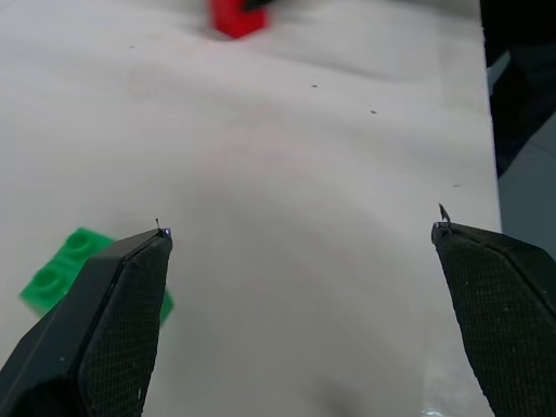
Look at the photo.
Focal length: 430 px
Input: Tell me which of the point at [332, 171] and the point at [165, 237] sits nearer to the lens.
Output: the point at [165, 237]
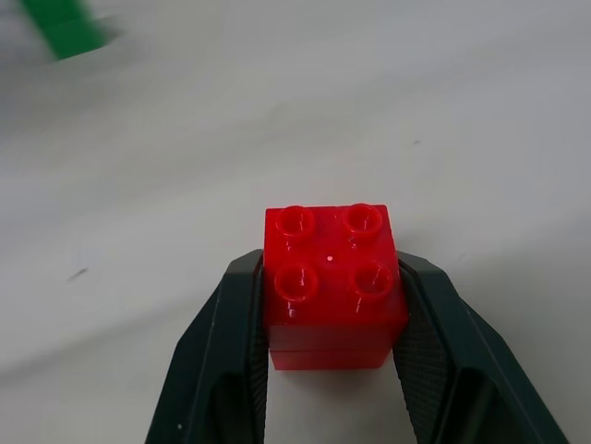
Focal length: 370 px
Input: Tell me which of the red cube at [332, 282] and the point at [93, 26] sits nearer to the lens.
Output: the red cube at [332, 282]
